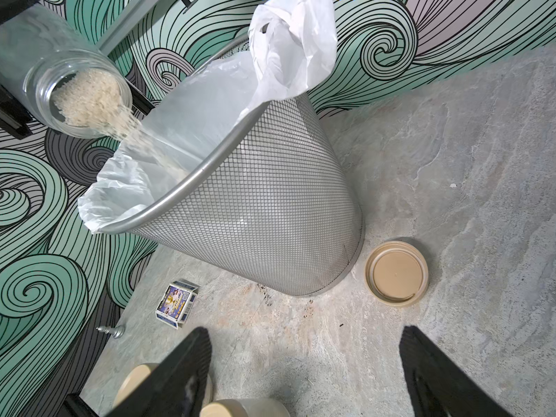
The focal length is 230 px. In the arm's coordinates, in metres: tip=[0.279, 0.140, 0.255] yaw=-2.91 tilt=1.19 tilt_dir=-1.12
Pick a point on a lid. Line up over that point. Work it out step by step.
Lid: pixel (396, 265)
Spot straight below the gripper: (407, 385)
Gap right in the image ≈ 0.021 m (as if seen from straight overhead; perspective puts the point's pixel left of the landing spot)
Gap up in the image ≈ 0.130 m
Image right, in the arm's axes = (cos(yaw), sin(yaw)) = (cos(-2.91), sin(-2.91)) = (-0.973, -0.230)
Image up, in the arm's axes = (-sin(yaw), cos(yaw)) = (0.230, -0.973)
Move = gap right * image right + gap up * image up = 0.021 * (-0.973, -0.230) + 0.130 * (0.230, -0.973) = (0.009, -0.131) m
Target = tip + move = (0.279, 0.140) + (0.009, -0.131) = (0.288, 0.009) m
Distance to move = sqrt(0.009^2 + (-0.131)^2) = 0.131 m
Lined up before moving (within 0.02 m)? 0.131 >= 0.02, so no
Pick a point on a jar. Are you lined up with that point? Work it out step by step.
Jar: pixel (32, 51)
Spot straight below the gripper: (407, 385)
Gap right in the image ≈ -0.190 m
Gap up in the image ≈ 0.197 m
Image right, in the arm's axes = (cos(yaw), sin(yaw)) = (cos(-2.91), sin(-2.91)) = (-0.973, -0.230)
Image up, in the arm's axes = (-sin(yaw), cos(yaw)) = (0.230, -0.973)
Move = gap right * image right + gap up * image up = -0.190 * (-0.973, -0.230) + 0.197 * (0.230, -0.973) = (0.230, -0.148) m
Target = tip + move = (0.279, 0.140) + (0.230, -0.148) = (0.509, -0.008) m
Distance to move = sqrt(0.230^2 + (-0.148)^2) = 0.274 m
Lined up (within 0.02 m)? 0.274 >= 0.02, so no
